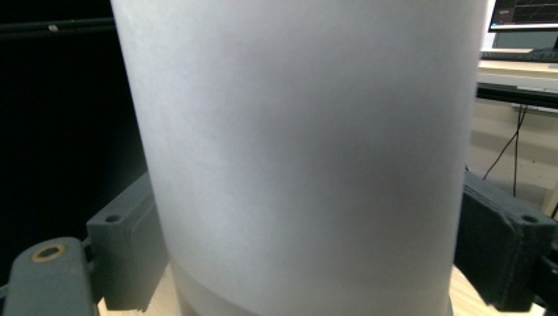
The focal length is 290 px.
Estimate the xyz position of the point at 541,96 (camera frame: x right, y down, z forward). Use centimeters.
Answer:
(79.9, -18.5, 86.4)

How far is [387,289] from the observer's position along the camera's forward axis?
5.7 centimetres

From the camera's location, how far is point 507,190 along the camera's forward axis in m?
1.34

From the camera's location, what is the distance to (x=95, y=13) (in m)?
0.97

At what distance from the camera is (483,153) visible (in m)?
1.37

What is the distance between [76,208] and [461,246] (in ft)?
4.34

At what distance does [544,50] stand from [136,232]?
6.400ft

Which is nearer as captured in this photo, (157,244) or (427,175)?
(427,175)

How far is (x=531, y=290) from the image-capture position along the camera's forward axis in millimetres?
66

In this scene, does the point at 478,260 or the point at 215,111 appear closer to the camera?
the point at 215,111

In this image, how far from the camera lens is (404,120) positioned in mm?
46

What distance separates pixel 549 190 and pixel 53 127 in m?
2.00

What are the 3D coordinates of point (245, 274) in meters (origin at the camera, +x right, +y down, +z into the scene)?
(-0.006, 0.023, 0.055)

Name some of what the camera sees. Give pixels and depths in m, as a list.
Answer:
- top cup (296, 152): 0.046 m

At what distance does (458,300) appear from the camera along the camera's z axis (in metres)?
0.40

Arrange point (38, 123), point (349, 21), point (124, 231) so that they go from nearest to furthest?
point (349, 21) → point (124, 231) → point (38, 123)

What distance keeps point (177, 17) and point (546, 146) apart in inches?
64.45

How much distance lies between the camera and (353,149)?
0.150 feet
